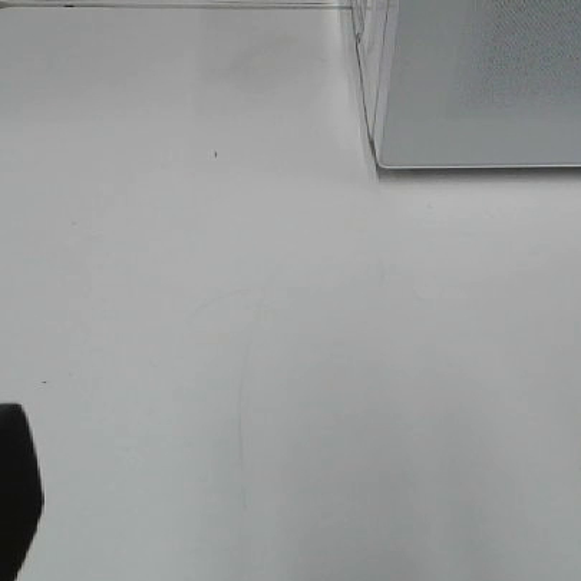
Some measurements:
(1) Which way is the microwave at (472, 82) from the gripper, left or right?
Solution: right
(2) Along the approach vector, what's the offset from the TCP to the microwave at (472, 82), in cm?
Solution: 39.5
